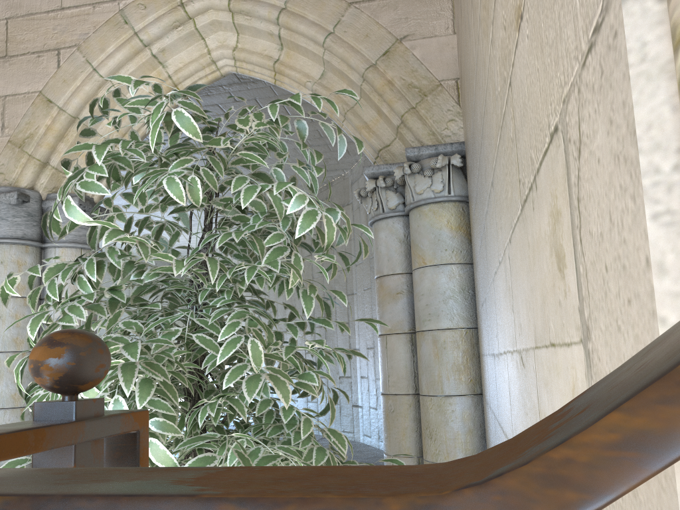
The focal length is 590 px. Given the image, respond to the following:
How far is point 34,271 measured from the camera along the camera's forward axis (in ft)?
3.37

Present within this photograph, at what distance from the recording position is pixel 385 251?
92.0 inches

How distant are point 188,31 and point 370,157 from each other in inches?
38.8

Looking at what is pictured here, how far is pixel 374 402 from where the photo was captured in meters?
6.55

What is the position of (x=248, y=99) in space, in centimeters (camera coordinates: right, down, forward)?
(-83, -165, 531)

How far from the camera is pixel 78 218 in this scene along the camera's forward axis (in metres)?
0.94

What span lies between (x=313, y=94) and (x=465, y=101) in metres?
0.78

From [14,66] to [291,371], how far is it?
224 centimetres

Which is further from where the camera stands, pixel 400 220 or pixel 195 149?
pixel 400 220

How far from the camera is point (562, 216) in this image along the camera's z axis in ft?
1.20

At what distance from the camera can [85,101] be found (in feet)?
8.52

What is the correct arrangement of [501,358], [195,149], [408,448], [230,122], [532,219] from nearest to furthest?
[532,219] < [501,358] < [195,149] < [408,448] < [230,122]

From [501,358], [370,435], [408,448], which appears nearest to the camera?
[501,358]

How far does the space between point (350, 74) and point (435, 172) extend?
1.99 feet

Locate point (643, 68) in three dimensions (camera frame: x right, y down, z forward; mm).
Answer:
(109, -77, 211)

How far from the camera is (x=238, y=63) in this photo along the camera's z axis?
266cm

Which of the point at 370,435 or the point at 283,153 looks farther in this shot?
the point at 370,435

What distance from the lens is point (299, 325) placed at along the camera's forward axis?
123 centimetres

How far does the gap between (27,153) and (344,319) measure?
5148 mm

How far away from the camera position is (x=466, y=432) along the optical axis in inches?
79.8

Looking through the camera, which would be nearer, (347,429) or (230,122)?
(230,122)

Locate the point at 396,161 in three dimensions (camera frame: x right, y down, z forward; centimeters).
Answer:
(23, -50, 242)

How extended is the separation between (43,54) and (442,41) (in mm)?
1767
